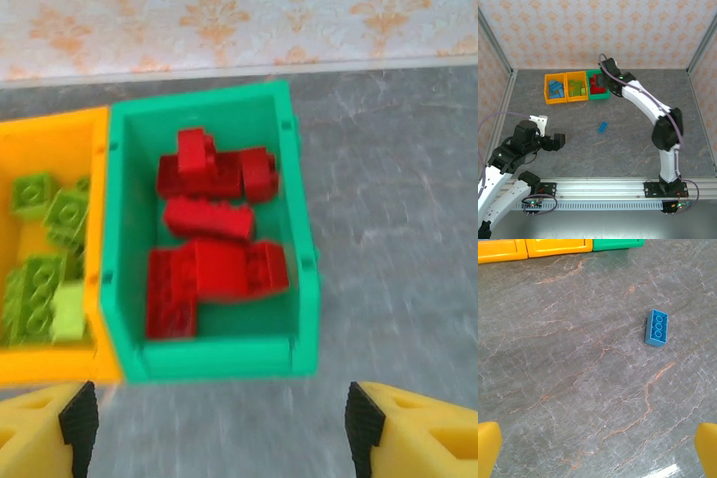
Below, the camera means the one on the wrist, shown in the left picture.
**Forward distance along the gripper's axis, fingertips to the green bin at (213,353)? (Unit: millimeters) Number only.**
124

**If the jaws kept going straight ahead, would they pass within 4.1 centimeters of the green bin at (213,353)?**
No

